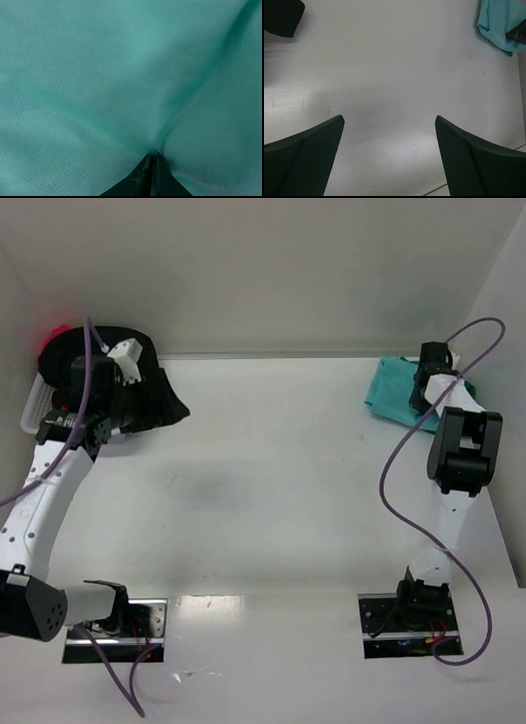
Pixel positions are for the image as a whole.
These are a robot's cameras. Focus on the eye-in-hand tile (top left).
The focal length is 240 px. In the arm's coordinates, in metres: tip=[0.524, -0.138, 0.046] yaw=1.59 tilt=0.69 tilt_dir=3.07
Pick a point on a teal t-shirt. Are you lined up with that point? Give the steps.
Teal t-shirt: at (85, 79)
Spot straight below the gripper: (153, 157)
Error right in the image ≈ -0.040 m
Error up in the image ≈ 0.050 m
Image right, in the arm's axes = (cos(yaw), sin(yaw)) = (cos(1.59), sin(1.59)) = (-0.019, 1.000)
Image up, in the arm's axes = (-sin(yaw), cos(yaw)) = (-1.000, -0.019)
Move = error right × image right + error up × image up = -0.040 × (-0.019, 1.000) + 0.050 × (-1.000, -0.019) = (-0.049, -0.041) m
New position = tip + move = (0.524, -0.138) + (-0.049, -0.041) = (0.475, -0.179) m
Length of the move = √((-0.049)² + (-0.041)²) = 0.064 m
Lined up (within 0.02 m)? 0.064 ≥ 0.02, so no
